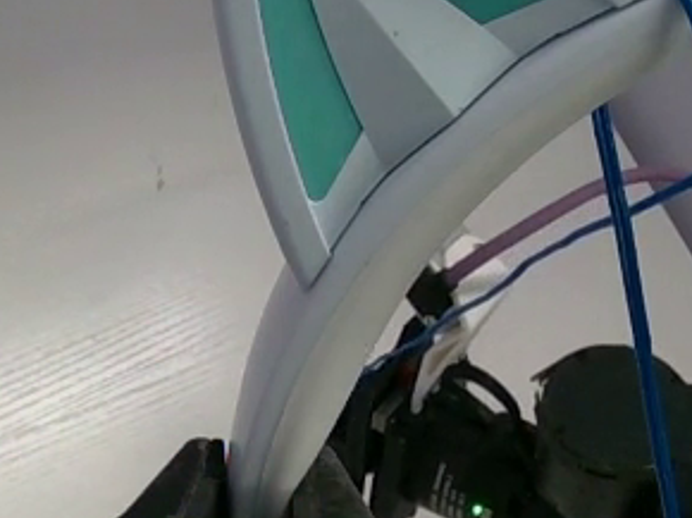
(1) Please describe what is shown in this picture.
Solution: The picture shows a close view of a curved, pale headband with an angular grey and teal piece attached, above a white surface, with black gripper parts and blue and pink cables in view.
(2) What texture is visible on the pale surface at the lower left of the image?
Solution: Fine, parallel streaks
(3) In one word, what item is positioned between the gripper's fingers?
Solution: Headband
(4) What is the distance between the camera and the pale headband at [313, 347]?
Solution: 11.4cm
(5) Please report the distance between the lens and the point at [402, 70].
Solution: 11.1cm
